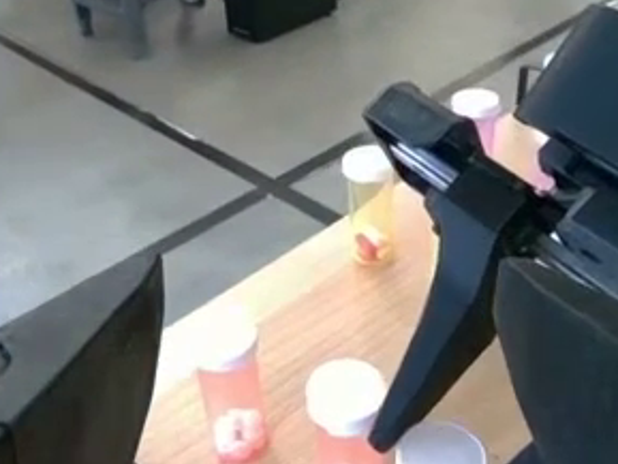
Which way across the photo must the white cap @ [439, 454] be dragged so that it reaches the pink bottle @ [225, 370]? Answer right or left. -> Left.
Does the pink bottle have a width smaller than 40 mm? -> Yes.
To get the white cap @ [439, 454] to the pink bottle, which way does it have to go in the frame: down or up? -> Up.
